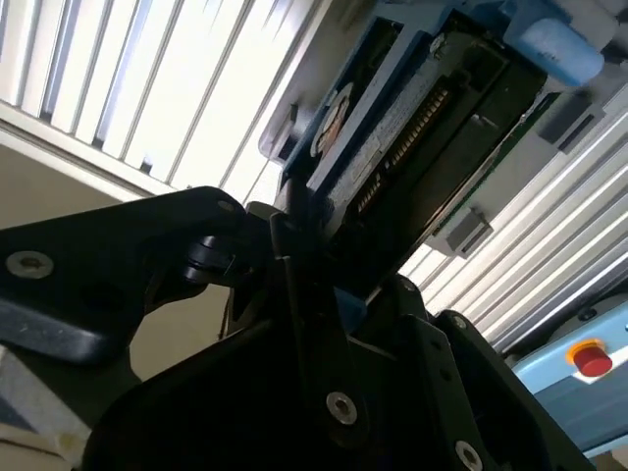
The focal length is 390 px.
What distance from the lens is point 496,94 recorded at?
0.326 ft

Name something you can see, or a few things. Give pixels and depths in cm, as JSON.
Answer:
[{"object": "disk", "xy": [412, 119], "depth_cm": 10.8}]

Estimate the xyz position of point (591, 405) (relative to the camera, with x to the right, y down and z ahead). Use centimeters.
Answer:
(31.5, 19.4, 43.5)

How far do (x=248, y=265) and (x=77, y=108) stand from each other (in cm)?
27.1

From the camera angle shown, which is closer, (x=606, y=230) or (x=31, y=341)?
(x=31, y=341)

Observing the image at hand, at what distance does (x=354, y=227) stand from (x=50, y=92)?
0.960 ft

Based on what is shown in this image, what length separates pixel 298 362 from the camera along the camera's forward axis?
6.9 cm

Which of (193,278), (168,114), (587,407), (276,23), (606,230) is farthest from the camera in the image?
(587,407)

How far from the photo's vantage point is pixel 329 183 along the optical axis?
0.472 ft

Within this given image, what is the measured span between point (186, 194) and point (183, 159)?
0.233 metres

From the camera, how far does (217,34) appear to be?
269 millimetres

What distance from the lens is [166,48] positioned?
274mm

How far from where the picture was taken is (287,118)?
0.945 feet

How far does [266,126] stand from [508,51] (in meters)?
0.219

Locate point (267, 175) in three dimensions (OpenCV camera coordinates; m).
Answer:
(-0.038, -0.050, 0.325)

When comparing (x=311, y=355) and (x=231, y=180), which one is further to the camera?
(x=231, y=180)

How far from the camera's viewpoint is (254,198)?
33.7 centimetres

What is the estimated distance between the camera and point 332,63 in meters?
0.273
